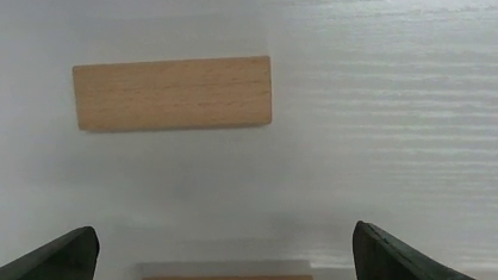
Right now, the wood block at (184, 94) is 58 millimetres from the gripper tips.
